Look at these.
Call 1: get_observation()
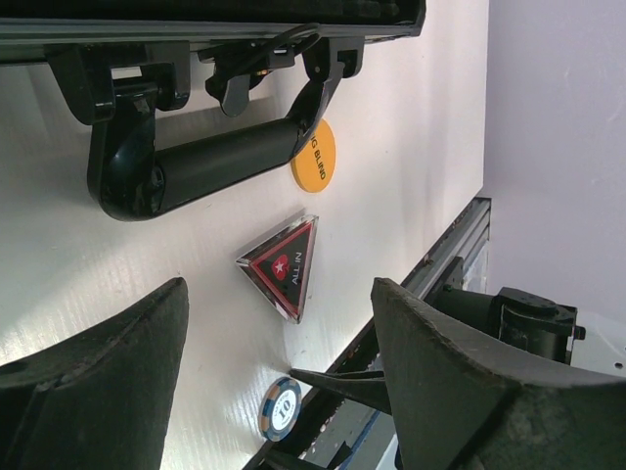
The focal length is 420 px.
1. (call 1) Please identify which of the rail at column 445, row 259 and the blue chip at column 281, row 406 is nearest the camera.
blue chip
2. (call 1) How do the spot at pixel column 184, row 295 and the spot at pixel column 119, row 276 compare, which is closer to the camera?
spot at pixel column 184, row 295
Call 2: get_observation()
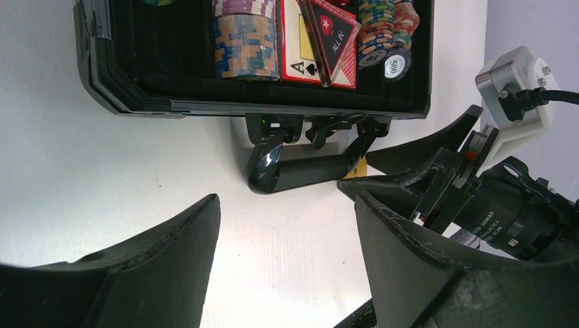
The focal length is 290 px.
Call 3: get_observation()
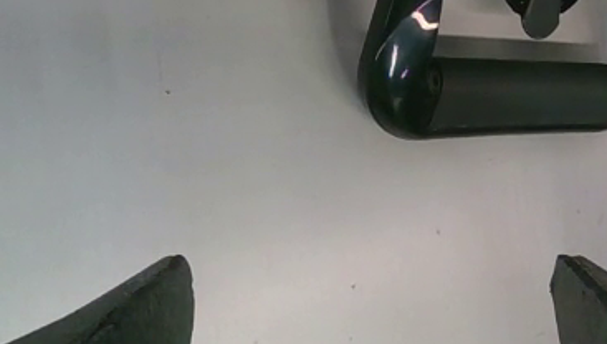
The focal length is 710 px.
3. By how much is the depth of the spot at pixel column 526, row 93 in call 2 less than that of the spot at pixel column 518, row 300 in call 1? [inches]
11.4
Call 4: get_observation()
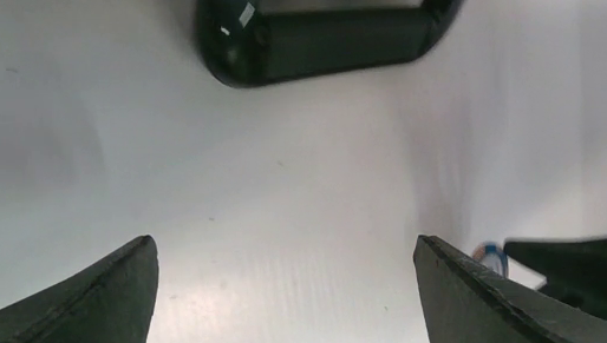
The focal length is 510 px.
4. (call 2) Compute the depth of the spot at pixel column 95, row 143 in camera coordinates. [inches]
6.1
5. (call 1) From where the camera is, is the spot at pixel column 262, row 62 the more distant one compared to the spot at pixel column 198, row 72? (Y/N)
N
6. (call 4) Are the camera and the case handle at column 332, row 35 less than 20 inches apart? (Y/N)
Y
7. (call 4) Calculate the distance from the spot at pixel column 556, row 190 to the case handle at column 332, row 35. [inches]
9.8
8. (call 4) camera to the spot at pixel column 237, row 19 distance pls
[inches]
6.4
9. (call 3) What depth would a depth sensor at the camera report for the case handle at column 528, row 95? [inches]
9.3
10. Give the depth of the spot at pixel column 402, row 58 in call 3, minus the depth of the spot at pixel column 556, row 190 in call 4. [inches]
-6.3
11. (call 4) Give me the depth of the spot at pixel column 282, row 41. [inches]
7.1
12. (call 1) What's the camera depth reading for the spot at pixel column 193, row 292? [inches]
7.8
